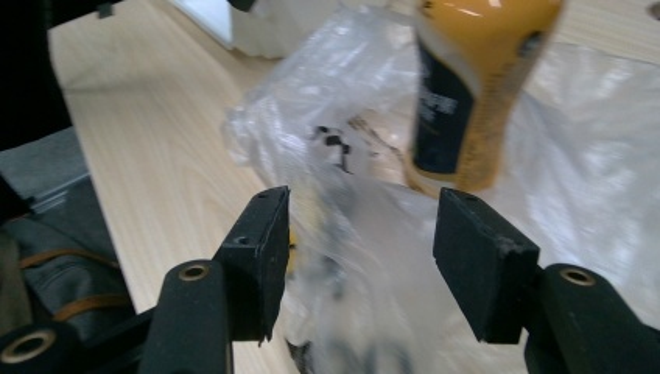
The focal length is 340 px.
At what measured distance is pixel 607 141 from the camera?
19.6 centimetres

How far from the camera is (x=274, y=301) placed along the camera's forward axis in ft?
0.269

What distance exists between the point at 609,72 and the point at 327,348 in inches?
9.46

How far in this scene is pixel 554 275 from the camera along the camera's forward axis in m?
0.066

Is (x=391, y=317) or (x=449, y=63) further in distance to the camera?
(x=391, y=317)

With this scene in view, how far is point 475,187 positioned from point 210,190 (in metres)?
0.187

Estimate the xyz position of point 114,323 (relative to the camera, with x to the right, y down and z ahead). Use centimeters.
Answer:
(-18.6, 11.8, 29.1)

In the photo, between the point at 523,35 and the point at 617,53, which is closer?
the point at 523,35

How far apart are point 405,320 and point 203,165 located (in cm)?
19.4

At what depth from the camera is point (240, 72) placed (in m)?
0.350

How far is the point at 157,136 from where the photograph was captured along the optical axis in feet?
1.005

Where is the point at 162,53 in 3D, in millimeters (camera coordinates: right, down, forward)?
(-196, -156, 395)

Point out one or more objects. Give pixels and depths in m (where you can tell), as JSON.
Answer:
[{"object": "bottle", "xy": [467, 94], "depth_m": 0.153}, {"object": "bag", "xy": [327, 100]}]

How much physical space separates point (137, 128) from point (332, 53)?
205 millimetres

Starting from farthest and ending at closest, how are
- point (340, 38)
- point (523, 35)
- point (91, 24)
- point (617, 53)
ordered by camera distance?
1. point (91, 24)
2. point (617, 53)
3. point (340, 38)
4. point (523, 35)

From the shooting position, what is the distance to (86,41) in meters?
0.440

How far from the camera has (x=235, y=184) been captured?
0.850ft

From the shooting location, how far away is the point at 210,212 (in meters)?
0.247
